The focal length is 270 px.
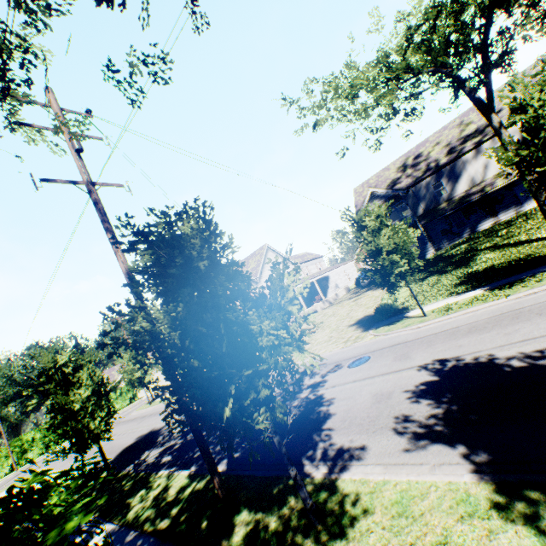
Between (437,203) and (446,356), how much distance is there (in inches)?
892

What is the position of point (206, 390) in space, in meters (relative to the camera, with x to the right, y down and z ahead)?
(-1.10, 1.93, 4.50)

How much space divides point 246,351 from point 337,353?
34.5ft

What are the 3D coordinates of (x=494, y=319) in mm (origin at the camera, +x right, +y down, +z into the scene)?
(7679, 1613, 9469)

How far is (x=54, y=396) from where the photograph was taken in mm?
12250

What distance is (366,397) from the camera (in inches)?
335

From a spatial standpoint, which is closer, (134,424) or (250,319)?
(250,319)

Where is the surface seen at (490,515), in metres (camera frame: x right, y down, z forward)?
(2.84, 3.16, 3.56)

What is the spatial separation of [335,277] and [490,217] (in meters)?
21.0

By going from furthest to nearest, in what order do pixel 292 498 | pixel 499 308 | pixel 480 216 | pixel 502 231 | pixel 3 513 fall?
pixel 480 216 > pixel 502 231 > pixel 499 308 > pixel 292 498 > pixel 3 513

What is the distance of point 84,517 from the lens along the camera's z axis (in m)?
2.20

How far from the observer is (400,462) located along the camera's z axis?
532 cm

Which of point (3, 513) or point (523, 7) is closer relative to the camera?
point (3, 513)

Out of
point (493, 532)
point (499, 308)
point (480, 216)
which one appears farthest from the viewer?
point (480, 216)

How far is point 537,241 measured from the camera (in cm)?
1516

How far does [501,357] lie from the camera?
7047 millimetres

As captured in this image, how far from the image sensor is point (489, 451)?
4.61m

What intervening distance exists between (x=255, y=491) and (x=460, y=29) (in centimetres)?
2474

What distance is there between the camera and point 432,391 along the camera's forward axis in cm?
709

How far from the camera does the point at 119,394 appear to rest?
44.7 metres

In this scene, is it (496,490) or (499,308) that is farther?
(499,308)

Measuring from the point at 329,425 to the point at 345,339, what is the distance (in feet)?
30.8

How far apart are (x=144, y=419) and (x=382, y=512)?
26.1m
